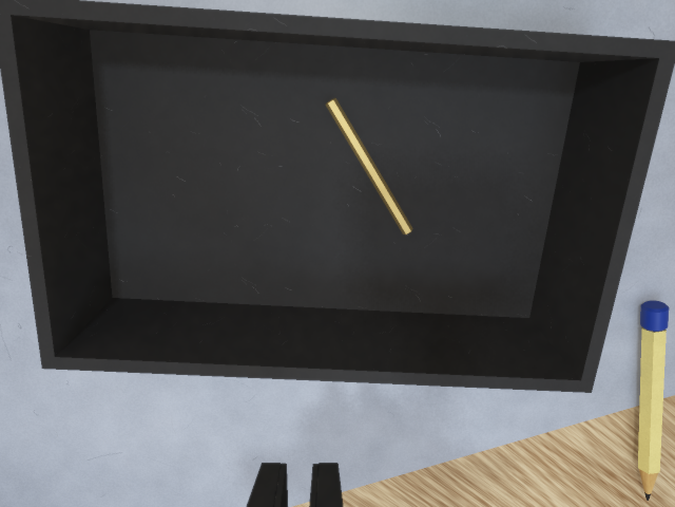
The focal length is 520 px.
Q: What's the spatial distance between the pencil located at column 652, row 390 and point column 548, row 270?
A: 76 millimetres.
Q: Pick the nearer of the tray located at column 280, row 218 and point column 606, row 78.
A: Point column 606, row 78.
Q: Which one is closer up, the pencil located at column 652, row 390 or point column 471, row 360?
A: Point column 471, row 360.
Q: At what distance from the camera does point column 84, row 192 appear?
A: 182 millimetres.
Q: Any idea how far the tray located at column 280, row 218 is from point column 471, row 360?
A: 88 millimetres.
